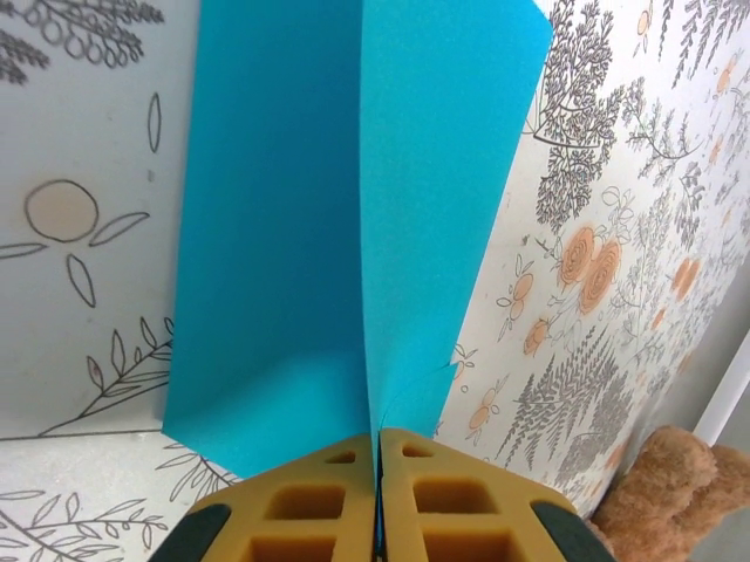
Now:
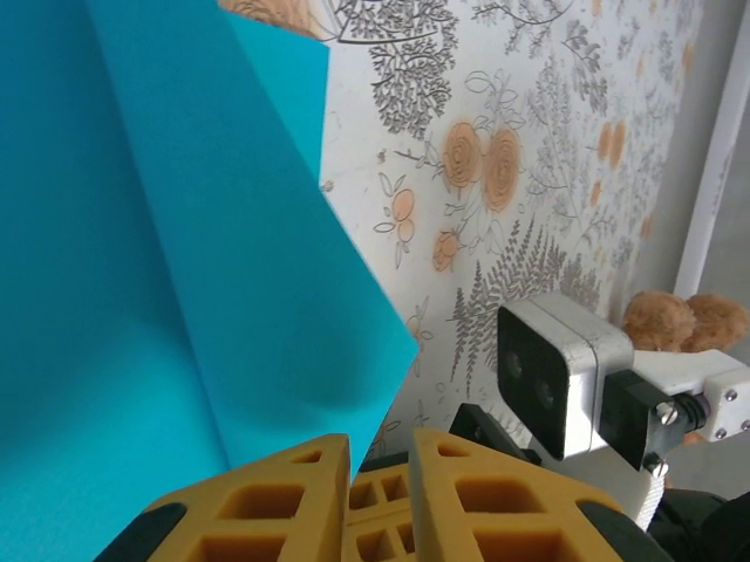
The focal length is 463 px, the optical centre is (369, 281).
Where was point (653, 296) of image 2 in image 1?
[679, 433]
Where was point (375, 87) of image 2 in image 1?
[542, 180]
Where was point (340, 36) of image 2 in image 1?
[536, 133]
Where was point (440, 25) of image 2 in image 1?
[603, 141]
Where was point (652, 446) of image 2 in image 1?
moved
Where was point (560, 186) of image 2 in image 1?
[635, 305]
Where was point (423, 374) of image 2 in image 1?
[479, 444]
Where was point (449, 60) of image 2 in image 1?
[598, 172]
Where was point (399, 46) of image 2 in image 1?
[570, 151]
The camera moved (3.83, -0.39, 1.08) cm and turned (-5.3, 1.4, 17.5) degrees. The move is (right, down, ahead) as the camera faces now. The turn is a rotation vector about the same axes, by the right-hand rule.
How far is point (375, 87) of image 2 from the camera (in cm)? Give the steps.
In image 1: (542, 180)
Lens distortion: small
Without the rotation = (542, 180) rotated by (5.3, -1.4, -17.5) degrees = (489, 88)
Parallax in x = 489 − 375 = 114 px
Pixels from centre = 489 − 369 = 120 px
Depth = (focal length × move right − pixels from centre × move ahead) / parallax = (463 × 3.83 − 120 × 1.08) / 114 = (1773.29 − 129.6) / 114 = 1643.69 / 114 = 14.4 cm
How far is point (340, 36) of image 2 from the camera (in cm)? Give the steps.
In image 1: (536, 133)
Lens distortion: small
Without the rotation = (536, 133) rotated by (5.3, -1.4, -17.5) degrees = (469, 42)
Parallax in x = 469 − 340 = 129 px
Pixels from centre = 469 − 369 = 100 px
Depth = (focal length × move right − pixels from centre × move ahead) / parallax = (463 × 3.83 − 100 × 1.08) / 129 = (1773.29 − 108) / 129 = 1665.29 / 129 = 12.9 cm
